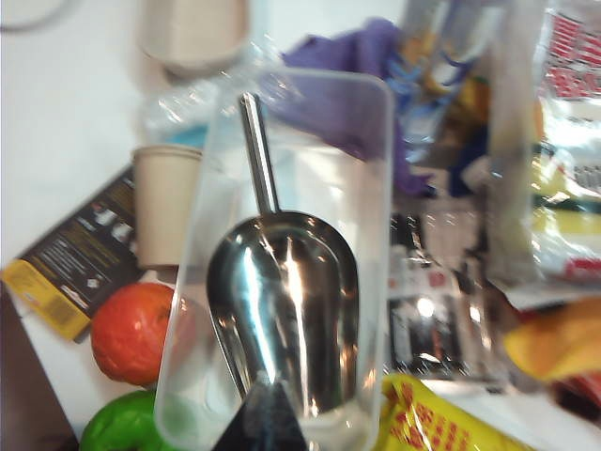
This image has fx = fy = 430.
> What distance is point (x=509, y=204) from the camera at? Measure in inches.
9.9 inches
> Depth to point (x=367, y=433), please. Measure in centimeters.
26.4 centimeters
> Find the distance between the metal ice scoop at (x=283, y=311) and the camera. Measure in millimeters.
343 millimeters
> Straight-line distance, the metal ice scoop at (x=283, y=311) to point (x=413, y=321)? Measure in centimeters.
11.0 centimeters
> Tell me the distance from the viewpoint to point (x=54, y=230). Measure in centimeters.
39.2 centimeters
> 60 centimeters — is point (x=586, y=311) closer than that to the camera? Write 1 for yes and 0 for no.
1
